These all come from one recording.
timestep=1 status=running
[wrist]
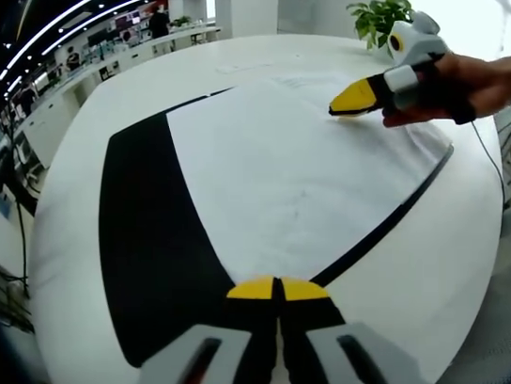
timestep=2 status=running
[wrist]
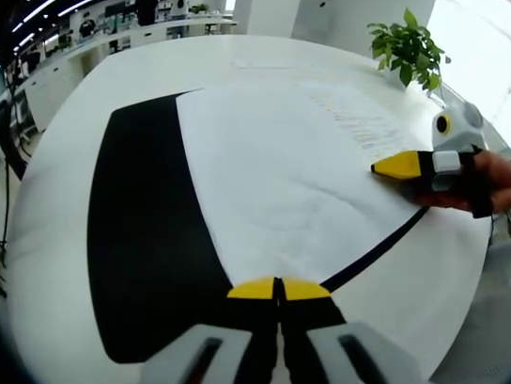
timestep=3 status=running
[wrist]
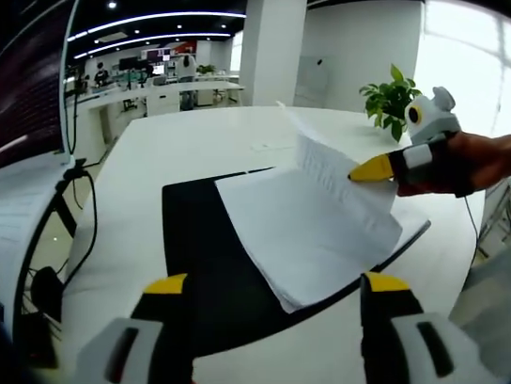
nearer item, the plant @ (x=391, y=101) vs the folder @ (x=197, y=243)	The folder.
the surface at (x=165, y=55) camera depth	369cm.
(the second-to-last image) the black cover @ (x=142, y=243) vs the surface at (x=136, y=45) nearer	The black cover @ (x=142, y=243).
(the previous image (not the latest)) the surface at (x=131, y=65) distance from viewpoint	40cm.
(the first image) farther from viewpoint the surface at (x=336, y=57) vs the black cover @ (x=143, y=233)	The surface at (x=336, y=57).
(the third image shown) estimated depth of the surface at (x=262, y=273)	24cm.
